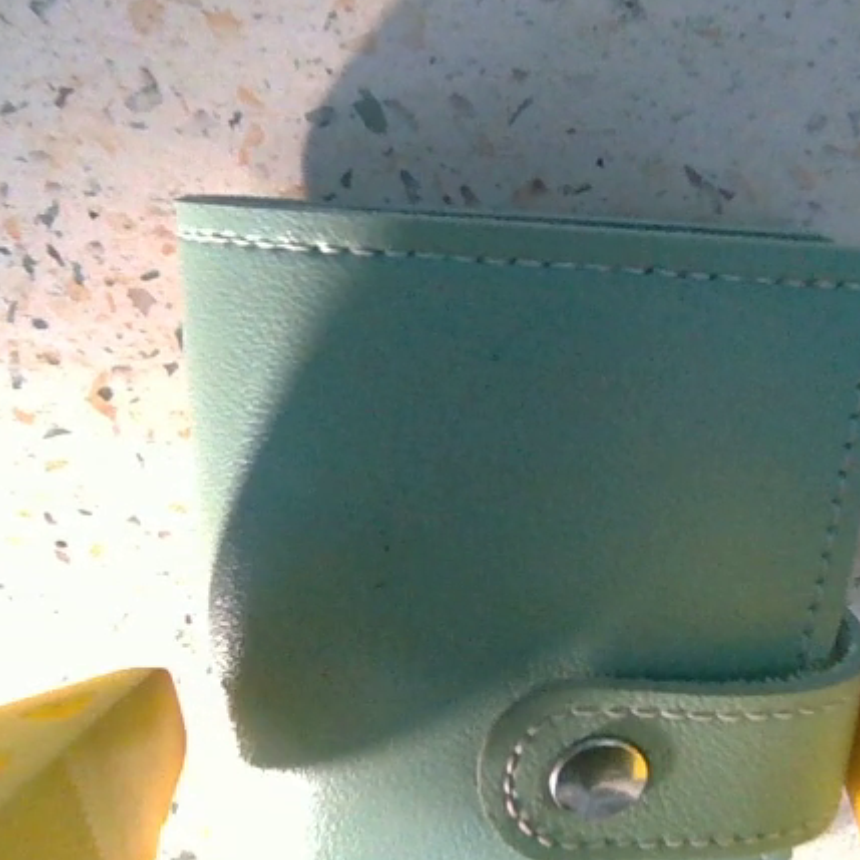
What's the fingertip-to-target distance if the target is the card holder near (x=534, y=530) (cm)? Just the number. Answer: 2.7
